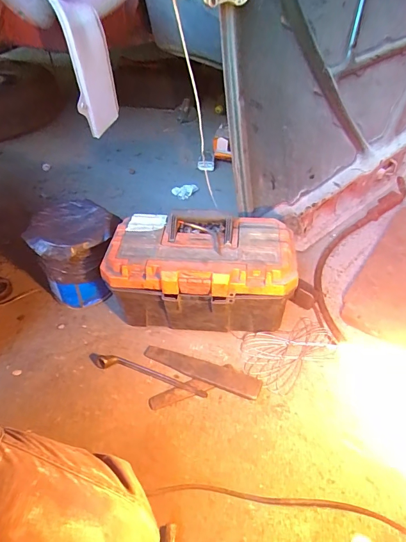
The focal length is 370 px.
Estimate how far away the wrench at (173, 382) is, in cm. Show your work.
Edge pixels: (97, 360), (206, 391)
Actual size parallel to the image plane ≈ 23.4 cm
Size in the image = √((206 − 97)² + (391 − 360)²) = 113 px
Depth = focal length × actual size ÷ size in the image = 370 × 23.4 ÷ 113 = 76.6 cm
